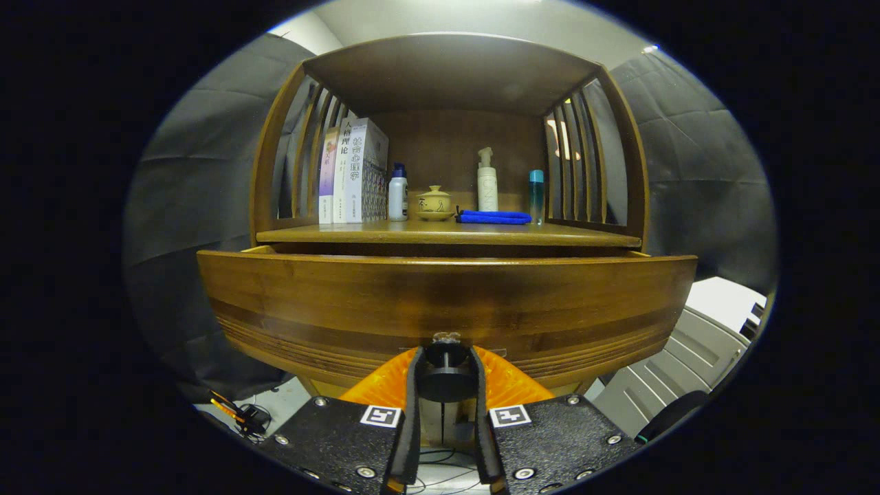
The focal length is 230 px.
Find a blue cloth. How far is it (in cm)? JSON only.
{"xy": [469, 217], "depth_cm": 40.5}
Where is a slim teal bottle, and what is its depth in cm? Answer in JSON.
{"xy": [536, 176], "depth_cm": 44.6}
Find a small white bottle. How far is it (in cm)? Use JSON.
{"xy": [399, 188], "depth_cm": 43.5}
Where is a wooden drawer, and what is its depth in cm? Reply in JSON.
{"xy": [322, 313], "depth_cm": 14.6}
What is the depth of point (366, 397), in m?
0.079
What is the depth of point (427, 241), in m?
0.234
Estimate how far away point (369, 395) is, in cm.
8.1
